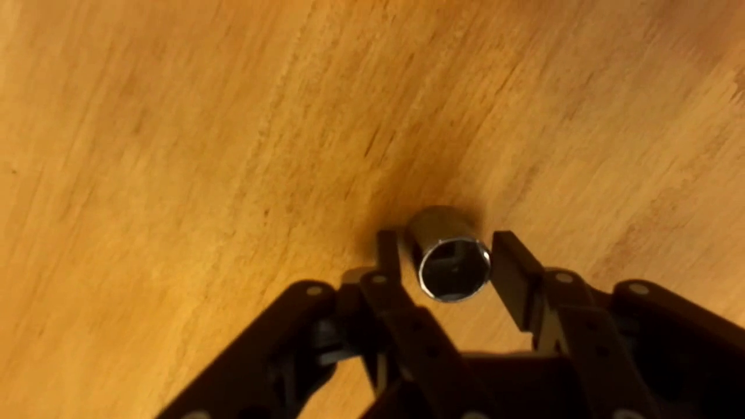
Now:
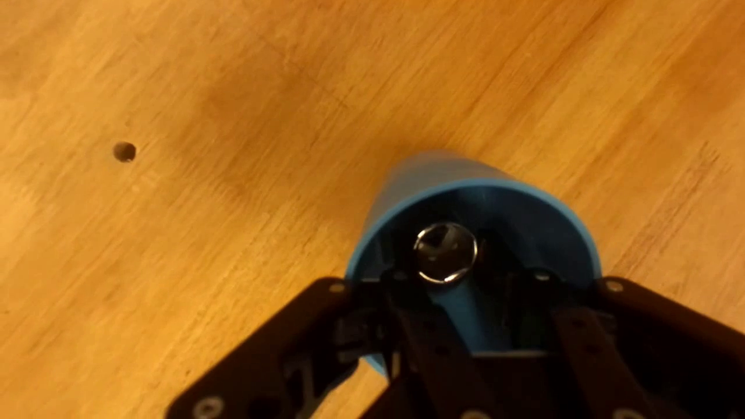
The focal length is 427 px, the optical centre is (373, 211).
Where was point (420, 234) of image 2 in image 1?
moved
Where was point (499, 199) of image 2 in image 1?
moved
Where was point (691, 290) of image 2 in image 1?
out of view
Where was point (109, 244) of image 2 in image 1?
[109, 57]
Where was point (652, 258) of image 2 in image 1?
out of view
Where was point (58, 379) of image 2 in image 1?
[110, 250]
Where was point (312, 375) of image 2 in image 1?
on the gripper
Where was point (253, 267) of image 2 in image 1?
[317, 58]
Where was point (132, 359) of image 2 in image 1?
[192, 211]
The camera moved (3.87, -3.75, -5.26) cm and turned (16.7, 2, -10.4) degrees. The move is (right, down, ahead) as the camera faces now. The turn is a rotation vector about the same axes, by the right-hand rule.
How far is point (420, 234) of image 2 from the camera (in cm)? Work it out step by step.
In image 1: it moved, so can't triangulate
Estimated depth: about 16.3 cm
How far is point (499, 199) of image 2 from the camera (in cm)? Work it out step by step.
In image 1: it moved, so can't triangulate
Estimated depth: about 17.8 cm
